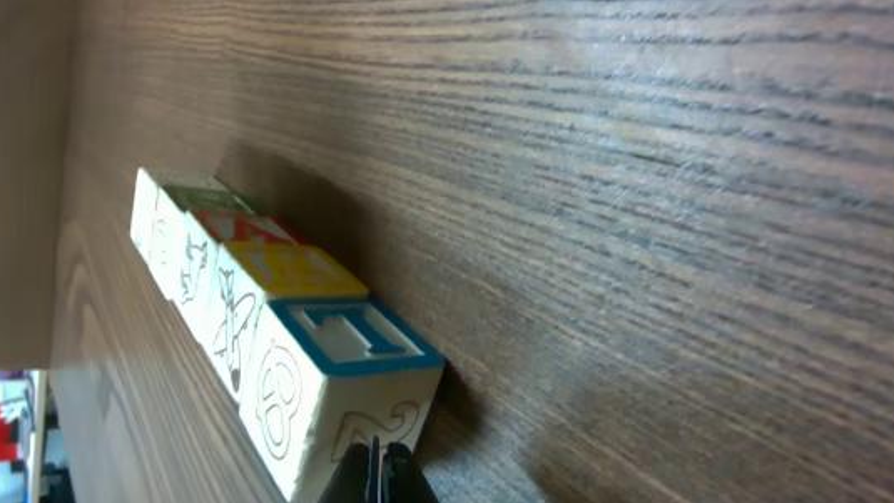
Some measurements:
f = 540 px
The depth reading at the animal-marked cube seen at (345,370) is 9.9 centimetres.
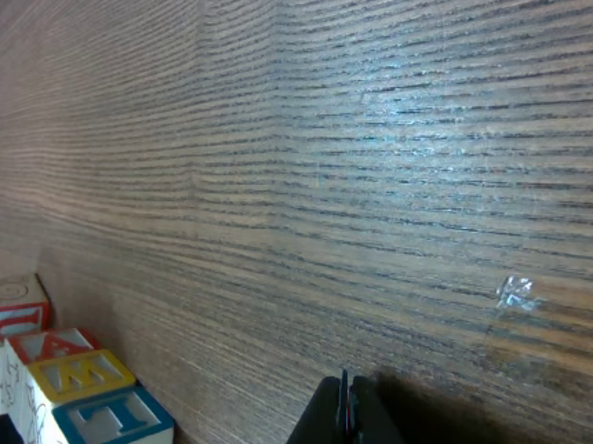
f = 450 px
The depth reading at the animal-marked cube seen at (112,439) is 14.0 centimetres.
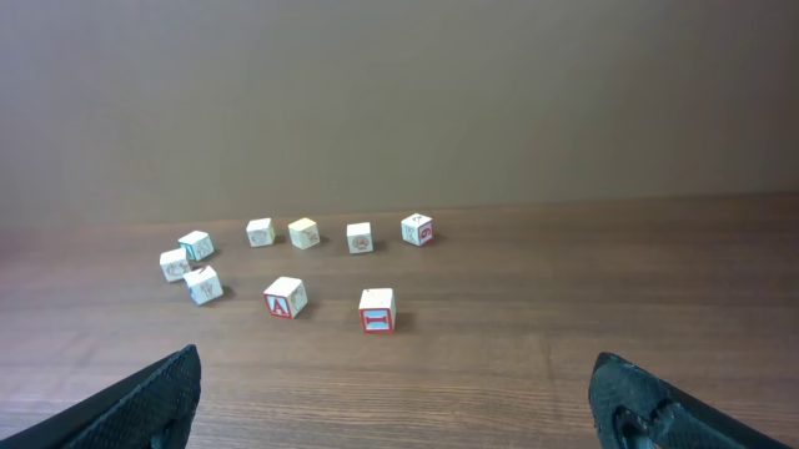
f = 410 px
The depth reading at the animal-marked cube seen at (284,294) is 40.7 centimetres.
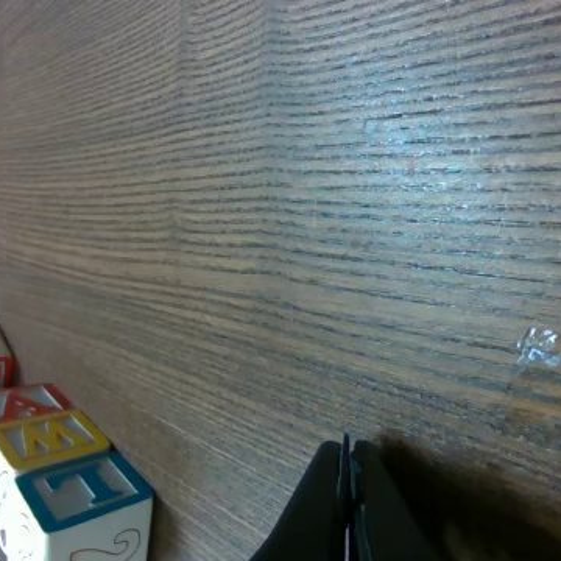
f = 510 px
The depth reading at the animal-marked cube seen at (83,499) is 14.4 centimetres.
